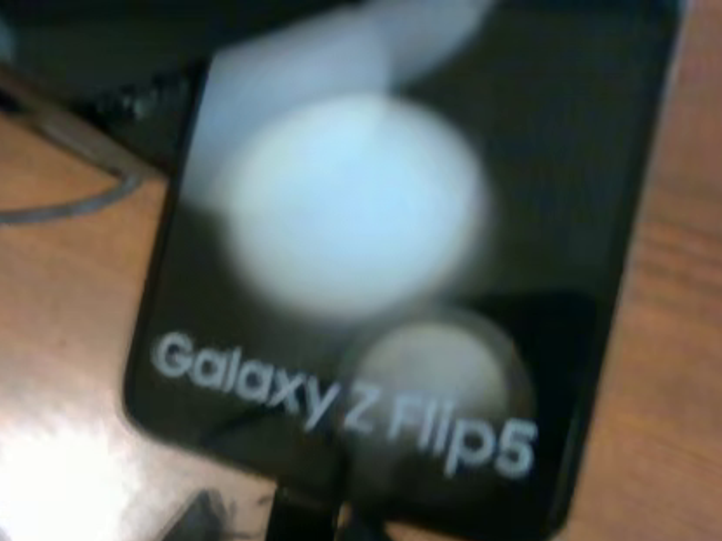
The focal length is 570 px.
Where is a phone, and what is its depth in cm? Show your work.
Location: (380, 301)
Opposite edges: (176, 181), (619, 282)
Apparent size = √((619 − 176)² + (282 − 181)²) = 454 px
Actual size ≈ 7.0 cm
Depth = focal length × actual size ÷ apparent size = 570 × 7.0 ÷ 454 = 8.8 cm
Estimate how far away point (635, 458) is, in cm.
23.3
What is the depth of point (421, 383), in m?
0.08
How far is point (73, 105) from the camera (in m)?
0.10
